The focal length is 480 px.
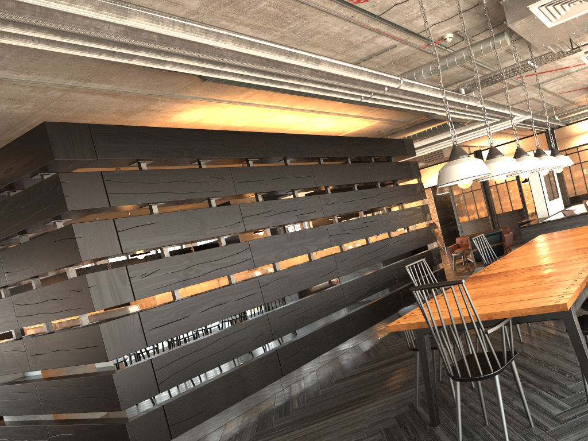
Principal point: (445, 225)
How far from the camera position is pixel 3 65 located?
10.8 feet

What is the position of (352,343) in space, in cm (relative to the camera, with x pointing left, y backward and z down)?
(117, -603, 149)

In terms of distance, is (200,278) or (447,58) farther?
(447,58)

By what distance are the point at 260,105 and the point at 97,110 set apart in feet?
5.10

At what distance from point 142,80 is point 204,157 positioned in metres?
0.83

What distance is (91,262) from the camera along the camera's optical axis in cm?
389

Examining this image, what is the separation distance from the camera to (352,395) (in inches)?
167

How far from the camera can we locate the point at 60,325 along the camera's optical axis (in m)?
4.55

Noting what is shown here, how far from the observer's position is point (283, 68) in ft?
11.7

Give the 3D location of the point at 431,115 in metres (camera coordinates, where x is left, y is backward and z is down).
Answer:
(0.21, -6.84, -1.58)

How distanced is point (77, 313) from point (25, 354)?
3.35 feet

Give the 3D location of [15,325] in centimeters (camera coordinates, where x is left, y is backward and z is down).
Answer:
(372, -413, 87)

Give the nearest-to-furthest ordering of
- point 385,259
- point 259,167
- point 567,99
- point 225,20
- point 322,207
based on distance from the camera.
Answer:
point 225,20
point 259,167
point 322,207
point 385,259
point 567,99

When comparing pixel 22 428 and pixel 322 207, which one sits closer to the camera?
pixel 22 428

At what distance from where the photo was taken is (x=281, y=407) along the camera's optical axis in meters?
4.41

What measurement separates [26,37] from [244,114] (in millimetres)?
3377

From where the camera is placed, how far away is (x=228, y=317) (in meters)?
4.51

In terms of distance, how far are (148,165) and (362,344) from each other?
316 centimetres

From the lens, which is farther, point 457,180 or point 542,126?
point 542,126

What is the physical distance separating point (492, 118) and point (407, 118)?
1.45 m

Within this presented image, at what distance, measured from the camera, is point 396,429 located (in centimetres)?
333

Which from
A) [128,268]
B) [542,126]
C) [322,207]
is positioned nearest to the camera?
[128,268]

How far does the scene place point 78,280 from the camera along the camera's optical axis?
11.8 ft
